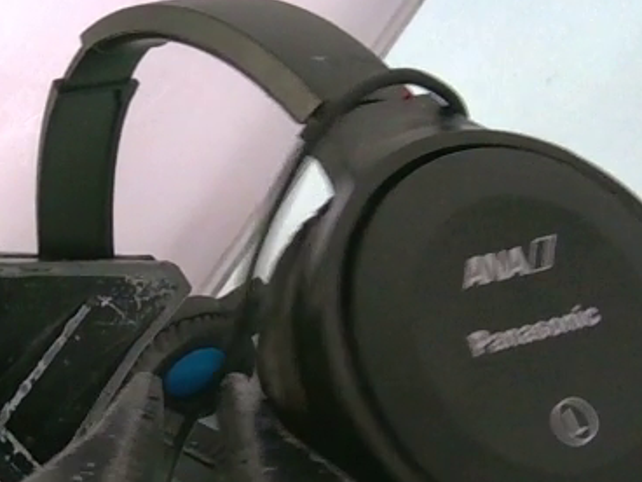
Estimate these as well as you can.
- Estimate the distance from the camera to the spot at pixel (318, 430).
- 5 inches
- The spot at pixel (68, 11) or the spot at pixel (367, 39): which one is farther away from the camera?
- the spot at pixel (367, 39)
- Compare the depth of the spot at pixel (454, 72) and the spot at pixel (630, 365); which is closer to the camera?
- the spot at pixel (630, 365)
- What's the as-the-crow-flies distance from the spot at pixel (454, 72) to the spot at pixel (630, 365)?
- 22 inches
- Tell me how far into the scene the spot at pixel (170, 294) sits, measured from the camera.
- 9 inches
